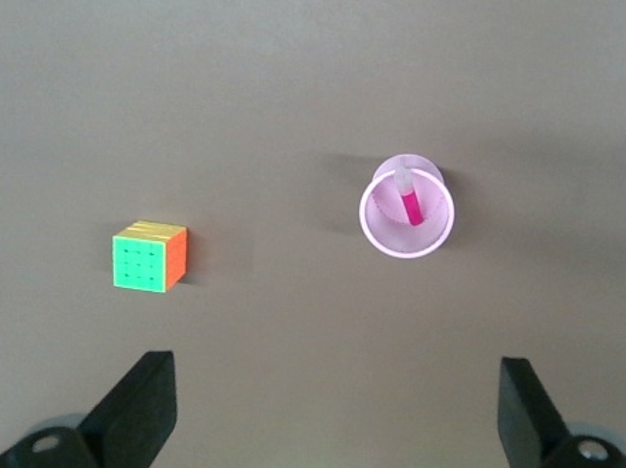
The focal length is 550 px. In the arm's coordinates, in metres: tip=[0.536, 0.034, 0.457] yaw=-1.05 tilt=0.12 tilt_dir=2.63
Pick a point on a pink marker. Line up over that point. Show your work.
Pink marker: pixel (403, 176)
Spot straight below the gripper: (401, 191)
Offset right in the image: about 0.003 m
Offset up in the image: about 0.014 m
Image right, in the arm's axes = (cos(yaw), sin(yaw)) = (cos(-1.05), sin(-1.05)) = (0.498, -0.867)
Image up, in the arm's axes = (-sin(yaw), cos(yaw)) = (0.867, 0.498)
Move = offset right * image right + offset up * image up = 0.003 * (0.498, -0.867) + 0.014 * (0.867, 0.498) = (0.014, 0.004) m
New position = tip + move = (0.536, 0.034) + (0.014, 0.004) = (0.550, 0.038) m
Distance to move = sqrt(0.014^2 + 0.004^2) = 0.015 m
Lined up before moving (within 0.02 m)? 0.015 < 0.02, so yes
